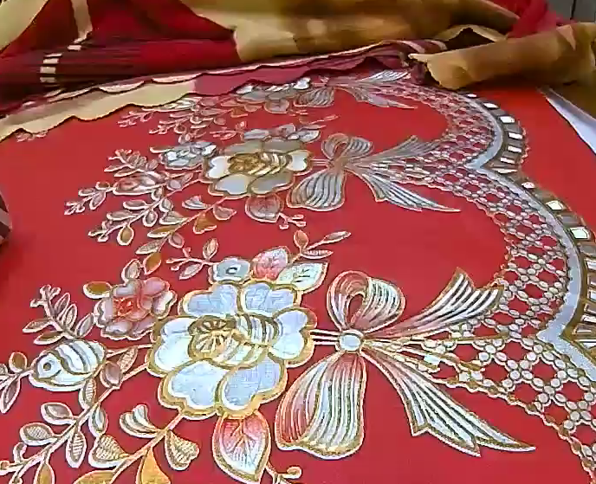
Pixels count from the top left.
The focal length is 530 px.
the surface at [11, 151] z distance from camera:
300 millimeters.
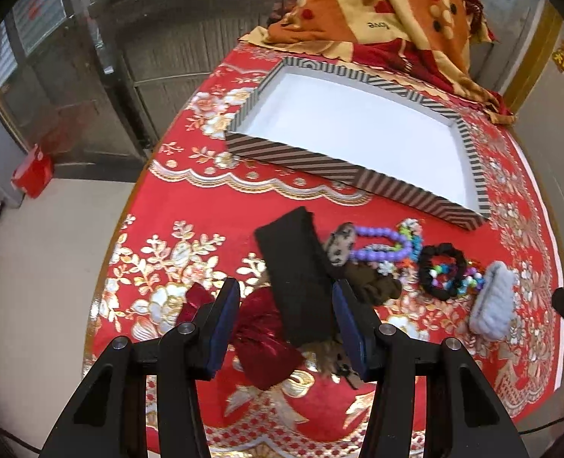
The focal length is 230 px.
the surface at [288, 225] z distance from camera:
179 millimeters.
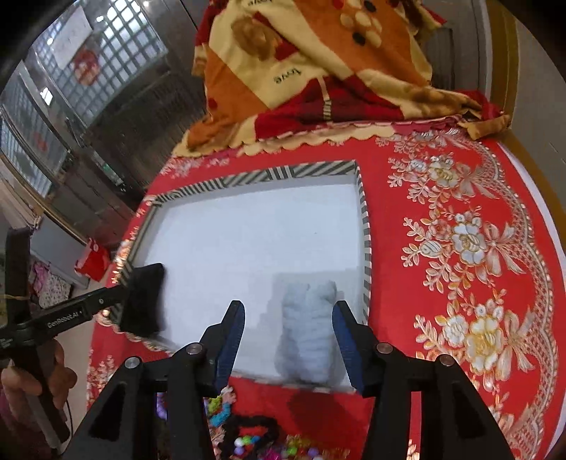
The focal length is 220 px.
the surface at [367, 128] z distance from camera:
306 millimeters.
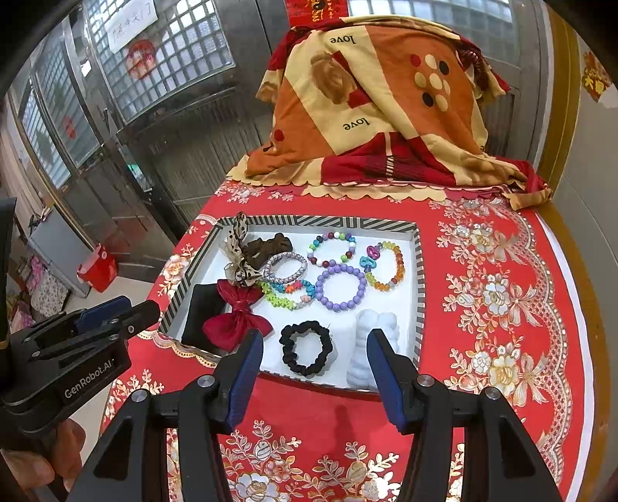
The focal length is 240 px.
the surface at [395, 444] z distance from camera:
187 millimeters.
